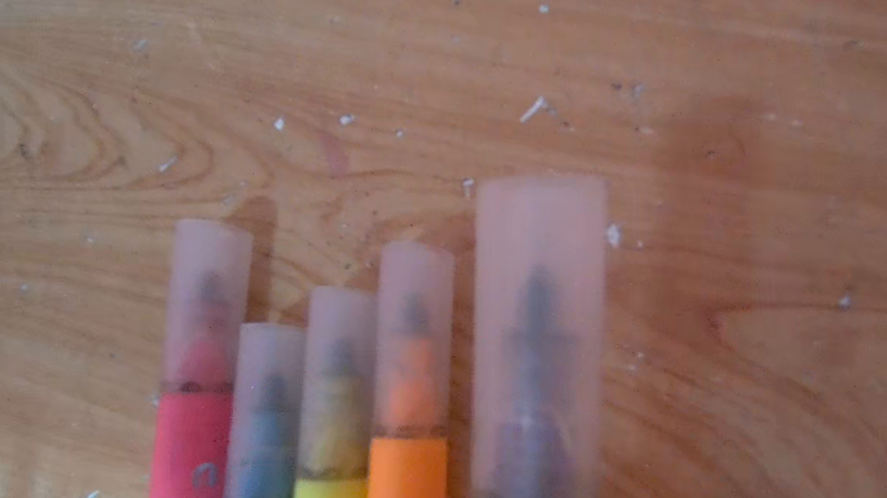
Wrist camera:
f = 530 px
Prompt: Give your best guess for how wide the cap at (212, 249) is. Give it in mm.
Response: Something like 17 mm.

